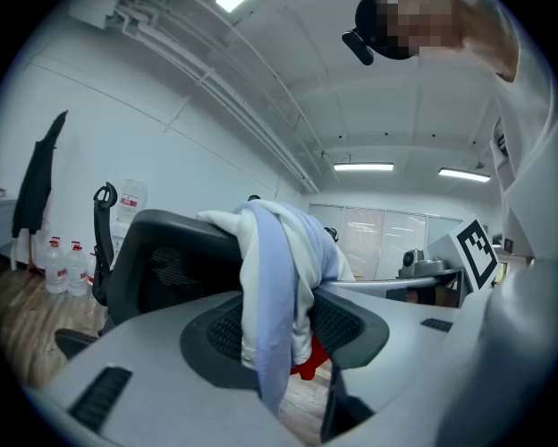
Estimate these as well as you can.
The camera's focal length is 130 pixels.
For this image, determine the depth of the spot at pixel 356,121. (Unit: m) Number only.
2.09
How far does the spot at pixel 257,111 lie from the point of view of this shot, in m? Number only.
2.11
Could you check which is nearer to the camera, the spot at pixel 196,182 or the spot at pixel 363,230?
spot at pixel 196,182
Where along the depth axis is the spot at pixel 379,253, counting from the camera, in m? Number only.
2.71
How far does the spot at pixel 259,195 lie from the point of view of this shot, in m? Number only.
2.70
